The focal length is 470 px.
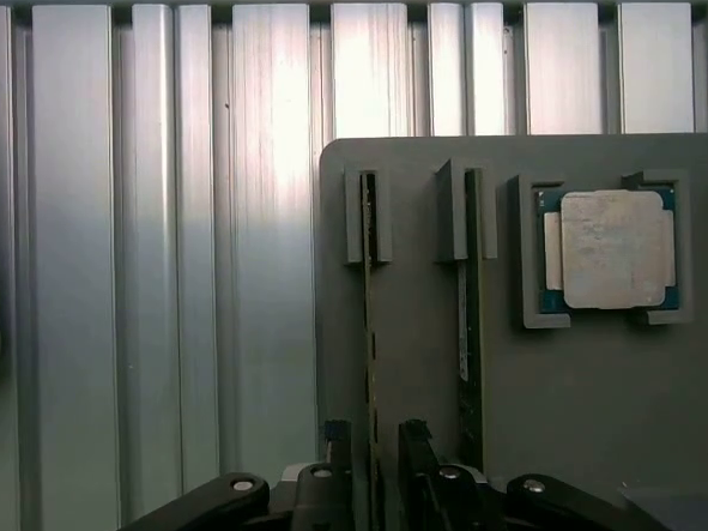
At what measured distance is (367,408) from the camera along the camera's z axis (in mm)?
180

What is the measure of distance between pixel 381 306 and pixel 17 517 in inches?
6.50

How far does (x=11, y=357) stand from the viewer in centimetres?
18.1

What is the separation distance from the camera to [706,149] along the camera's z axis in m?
0.193

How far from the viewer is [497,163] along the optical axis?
0.187 m

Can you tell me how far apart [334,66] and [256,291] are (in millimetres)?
97

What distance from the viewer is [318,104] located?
7.67 inches

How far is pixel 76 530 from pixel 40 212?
0.128 metres

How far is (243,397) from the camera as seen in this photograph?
185 millimetres

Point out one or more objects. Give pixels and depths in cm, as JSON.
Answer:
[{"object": "grey holder", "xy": [416, 379], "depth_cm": 18.2}, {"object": "square silver processor", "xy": [611, 249], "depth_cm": 17.3}, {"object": "ram", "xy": [370, 332], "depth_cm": 17.0}]

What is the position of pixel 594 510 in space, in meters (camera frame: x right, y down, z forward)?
(0.045, 0.046, 0.088)

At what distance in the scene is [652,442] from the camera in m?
0.186

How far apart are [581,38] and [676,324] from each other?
12.2 cm

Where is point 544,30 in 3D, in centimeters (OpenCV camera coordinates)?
(7.9, -9.7, 19.8)

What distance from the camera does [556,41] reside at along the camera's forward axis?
0.198 m
